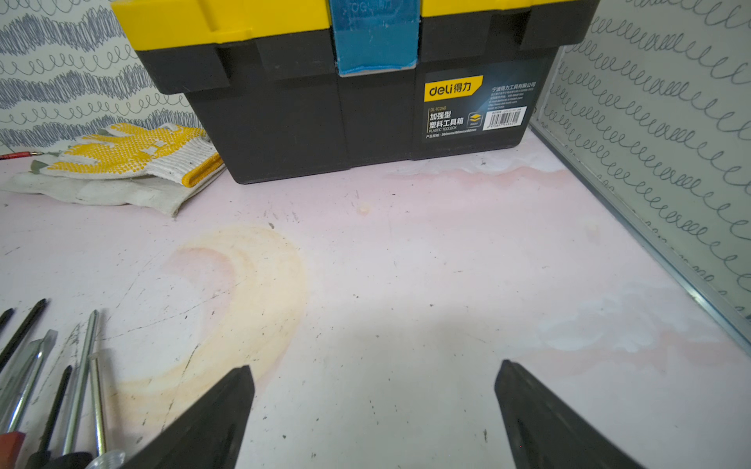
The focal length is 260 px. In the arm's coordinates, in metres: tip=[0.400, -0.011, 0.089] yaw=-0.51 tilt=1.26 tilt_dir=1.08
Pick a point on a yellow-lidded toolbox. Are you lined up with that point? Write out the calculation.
Yellow-lidded toolbox: at (324, 101)
Going straight down, the gripper lands at: (380, 428)
Offset right in the image ≈ -0.043 m
Offset up in the image ≈ 0.211 m
Image right, in the arm's axes = (cos(yaw), sin(yaw)) = (cos(-0.51), sin(-0.51)) = (0.873, -0.488)
Image up, in the arm's axes = (-sin(yaw), cos(yaw)) = (0.488, 0.873)
Move = offset right · image right + offset up · image up = -0.043 · (0.873, -0.488) + 0.211 · (0.488, 0.873) = (0.065, 0.205) m
Target = tip + move = (0.400, -0.011) + (0.065, 0.205) = (0.465, 0.194) m
Length of the move = √(0.065² + 0.205²) = 0.215 m
Lined up (within 0.02 m)? 0.215 ≥ 0.02, so no
